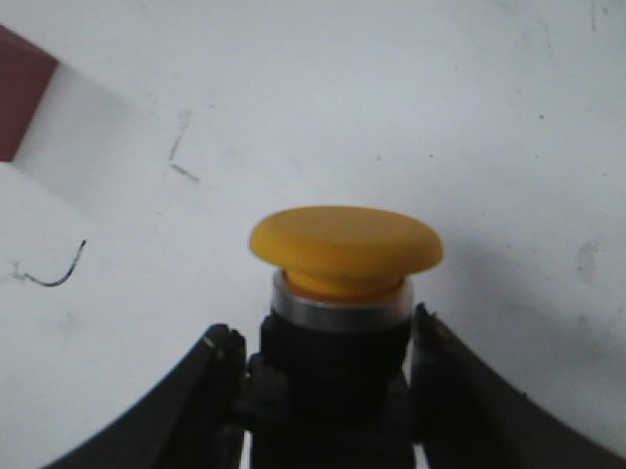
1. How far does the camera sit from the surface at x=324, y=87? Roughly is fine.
approximately 23 centimetres
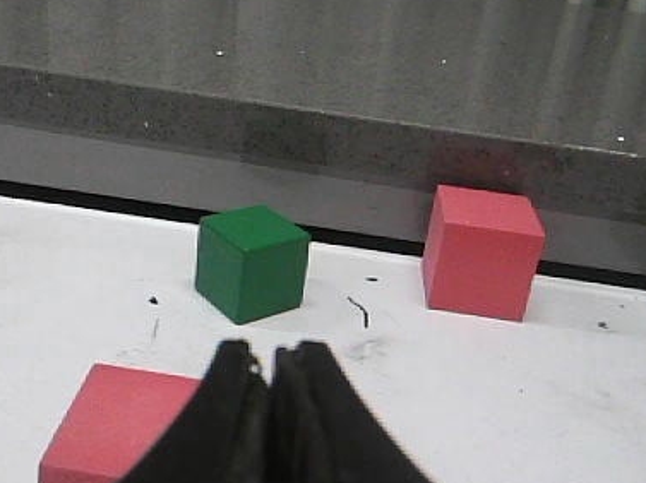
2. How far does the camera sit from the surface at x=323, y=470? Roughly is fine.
approximately 9 centimetres
